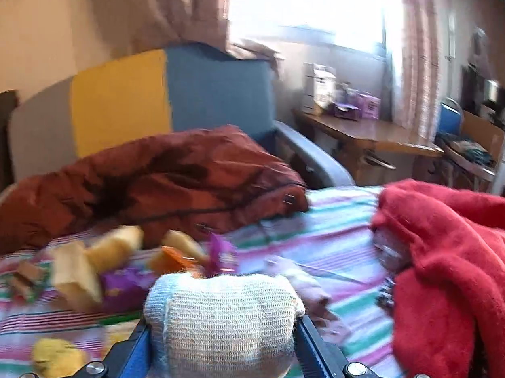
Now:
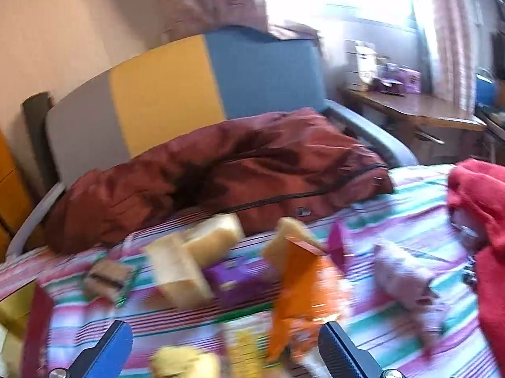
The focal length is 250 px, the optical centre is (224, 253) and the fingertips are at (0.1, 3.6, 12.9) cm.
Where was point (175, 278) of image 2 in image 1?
[65, 280]
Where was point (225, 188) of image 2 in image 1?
[135, 201]
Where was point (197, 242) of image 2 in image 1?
[95, 249]
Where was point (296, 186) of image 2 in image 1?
[202, 201]
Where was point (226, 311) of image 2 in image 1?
[113, 317]
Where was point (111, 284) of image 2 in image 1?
[27, 284]
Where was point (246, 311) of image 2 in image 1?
[127, 318]
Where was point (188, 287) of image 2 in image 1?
[79, 290]
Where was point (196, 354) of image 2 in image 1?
[64, 347]
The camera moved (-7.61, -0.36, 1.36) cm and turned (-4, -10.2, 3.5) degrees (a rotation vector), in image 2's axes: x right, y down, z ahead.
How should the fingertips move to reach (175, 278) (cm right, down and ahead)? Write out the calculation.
In image 1: (65, 280)
Lens distortion: too large to triangulate
Depth ≈ 24.3 cm
Right of the camera ≈ -4.9 cm
Down from the camera ≈ 2.5 cm
From the fingertips = (right, down, depth) - fingertips = (-4.9, 2.5, 24.3) - (0.1, 3.6, 12.9) = (-5.0, -1.1, 11.4) cm
Between the fingers? no
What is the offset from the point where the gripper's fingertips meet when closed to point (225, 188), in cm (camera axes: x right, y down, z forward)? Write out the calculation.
In image 1: (135, 201)
Lens distortion: too large to triangulate
Depth ≈ 34.6 cm
Right of the camera ≈ 0.1 cm
Down from the camera ≈ -9.2 cm
From the fingertips = (right, down, depth) - fingertips = (0.1, -9.2, 34.6) - (0.1, 3.6, 12.9) = (0.0, -12.8, 21.7) cm
Between the fingers? no
